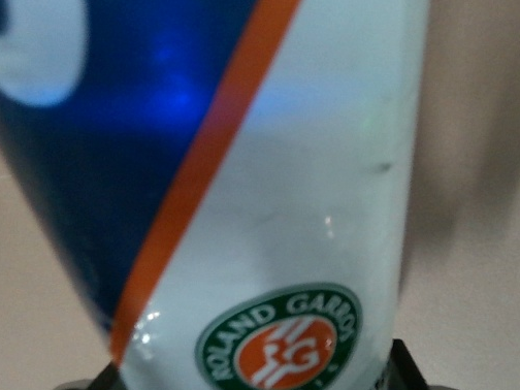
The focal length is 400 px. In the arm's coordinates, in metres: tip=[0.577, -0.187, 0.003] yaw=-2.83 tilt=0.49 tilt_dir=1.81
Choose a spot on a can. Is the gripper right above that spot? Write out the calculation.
Can: pixel (301, 216)
Where the gripper would land: (270, 345)
Error right in the image ≈ 0.014 m
Error up in the image ≈ 0.105 m
Image right, in the arm's axes = (cos(yaw), sin(yaw)) = (cos(-2.83), sin(-2.83)) = (-0.952, -0.307)
Image up, in the arm's axes = (-sin(yaw), cos(yaw)) = (0.307, -0.952)
Move = error right × image right + error up × image up = 0.014 × (-0.952, -0.307) + 0.105 × (0.307, -0.952) = (0.019, -0.104) m
Goal = tip + move = (0.577, -0.187) + (0.019, -0.104) = (0.596, -0.291) m
Distance to move = √(0.019² + (-0.104)²) = 0.106 m
Lined up (within 0.02 m)? 0.106 ≥ 0.02, so no
